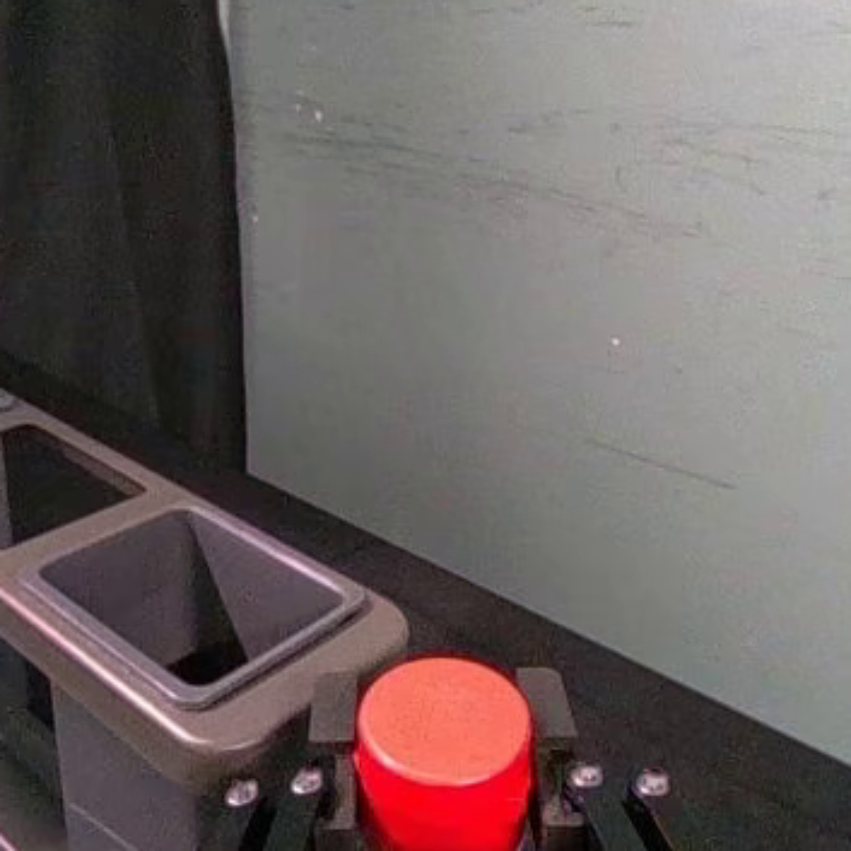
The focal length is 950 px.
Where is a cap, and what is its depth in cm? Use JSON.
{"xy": [439, 753], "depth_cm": 13.7}
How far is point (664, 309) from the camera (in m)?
0.708
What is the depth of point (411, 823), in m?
0.136
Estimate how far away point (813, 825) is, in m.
0.358
